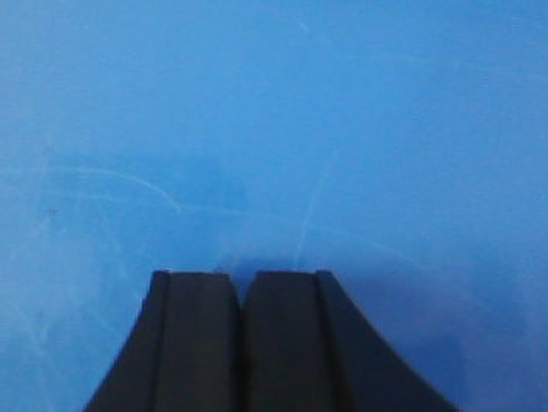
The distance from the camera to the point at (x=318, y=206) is 13.1 cm.
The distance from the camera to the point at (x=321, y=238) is 13.1 cm.
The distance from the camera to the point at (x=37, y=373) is 12.7 cm.
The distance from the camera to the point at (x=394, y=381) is 8.4 cm.
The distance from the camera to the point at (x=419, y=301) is 13.2 cm.
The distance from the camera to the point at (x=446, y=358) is 13.3 cm.
